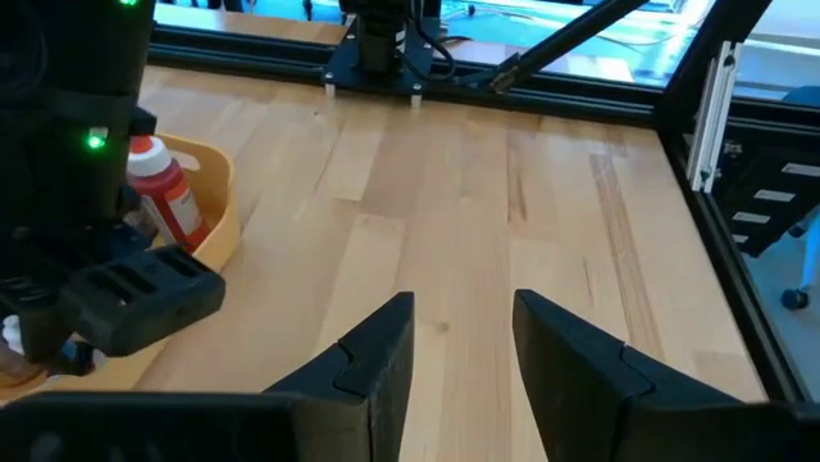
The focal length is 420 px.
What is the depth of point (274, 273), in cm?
33.9
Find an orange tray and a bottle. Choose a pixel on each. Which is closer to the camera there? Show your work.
Orange tray: pixel (206, 164), depth ≈ 32.2 cm
Bottle: pixel (158, 181), depth ≈ 28.8 cm
Comparison: 28.8 < 32.2
Closer: bottle
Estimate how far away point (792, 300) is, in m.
1.38
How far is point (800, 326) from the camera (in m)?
1.34
